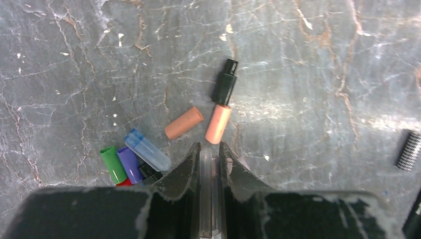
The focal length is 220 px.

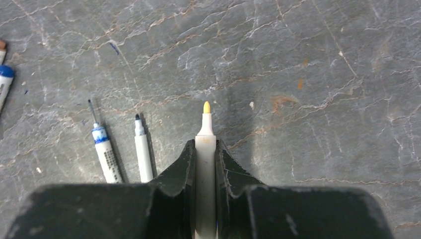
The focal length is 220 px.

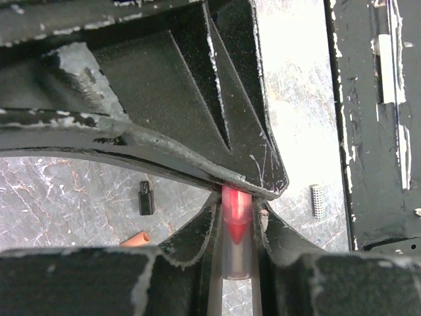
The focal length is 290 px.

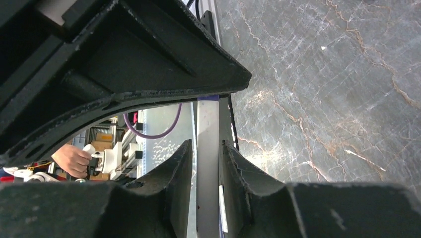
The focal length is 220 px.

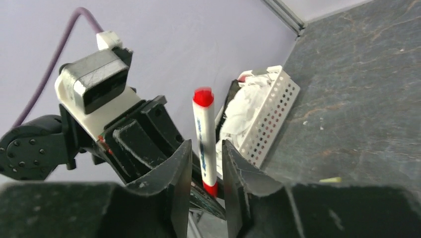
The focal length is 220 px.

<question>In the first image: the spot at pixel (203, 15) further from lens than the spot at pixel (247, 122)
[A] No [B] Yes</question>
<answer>[A]</answer>
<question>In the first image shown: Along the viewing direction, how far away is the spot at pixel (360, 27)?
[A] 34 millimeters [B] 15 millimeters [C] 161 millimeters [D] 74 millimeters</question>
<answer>[C]</answer>
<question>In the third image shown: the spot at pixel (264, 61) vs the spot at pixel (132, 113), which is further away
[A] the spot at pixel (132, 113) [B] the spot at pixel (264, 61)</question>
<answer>[B]</answer>
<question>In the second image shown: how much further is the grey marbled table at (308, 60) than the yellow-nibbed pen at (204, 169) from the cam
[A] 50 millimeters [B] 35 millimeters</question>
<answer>[B]</answer>
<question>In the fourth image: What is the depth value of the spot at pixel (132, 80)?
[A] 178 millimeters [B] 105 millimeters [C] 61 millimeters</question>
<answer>[B]</answer>
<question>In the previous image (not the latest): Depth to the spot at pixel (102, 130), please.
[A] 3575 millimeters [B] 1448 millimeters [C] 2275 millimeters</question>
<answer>[A]</answer>
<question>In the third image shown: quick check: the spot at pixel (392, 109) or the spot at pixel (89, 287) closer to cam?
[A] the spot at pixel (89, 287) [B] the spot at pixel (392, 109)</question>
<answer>[A]</answer>
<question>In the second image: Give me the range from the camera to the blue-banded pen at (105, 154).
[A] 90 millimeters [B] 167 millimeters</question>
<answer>[B]</answer>
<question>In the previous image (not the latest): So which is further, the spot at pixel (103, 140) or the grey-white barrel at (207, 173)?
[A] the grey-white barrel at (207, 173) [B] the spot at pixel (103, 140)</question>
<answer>[B]</answer>
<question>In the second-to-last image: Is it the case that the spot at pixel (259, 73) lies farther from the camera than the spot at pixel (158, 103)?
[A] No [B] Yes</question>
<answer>[B]</answer>
